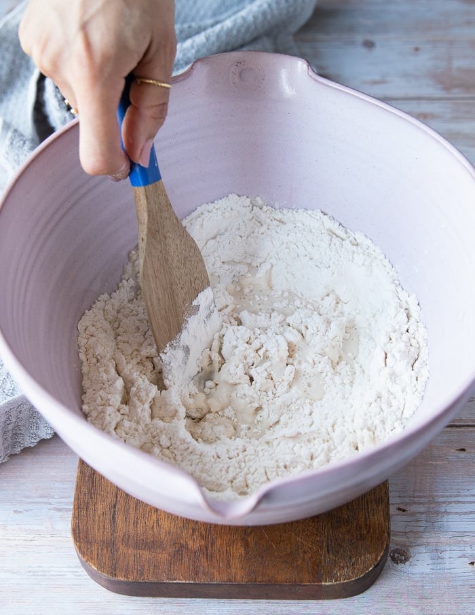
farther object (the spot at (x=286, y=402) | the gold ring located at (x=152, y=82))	the spot at (x=286, y=402)
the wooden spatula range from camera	57.6cm
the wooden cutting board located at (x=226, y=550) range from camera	54.0cm
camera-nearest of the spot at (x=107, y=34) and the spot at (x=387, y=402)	the spot at (x=107, y=34)
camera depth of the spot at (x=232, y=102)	61.9cm
